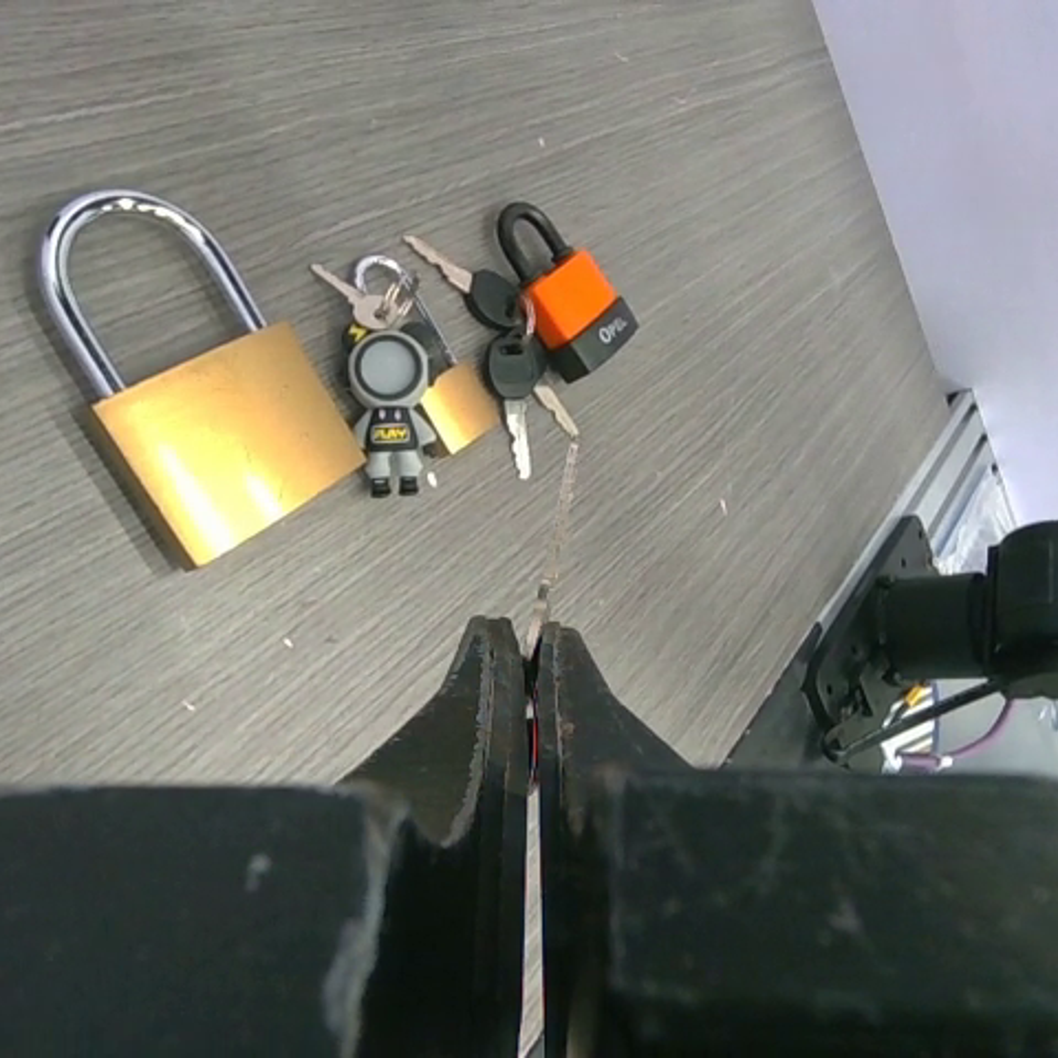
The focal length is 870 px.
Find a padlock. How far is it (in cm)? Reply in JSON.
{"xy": [234, 435], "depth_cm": 23.9}
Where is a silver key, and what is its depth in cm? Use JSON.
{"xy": [514, 408], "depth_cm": 33.7}
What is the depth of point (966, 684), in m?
0.54
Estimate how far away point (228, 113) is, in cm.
27.1
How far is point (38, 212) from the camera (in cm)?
22.7
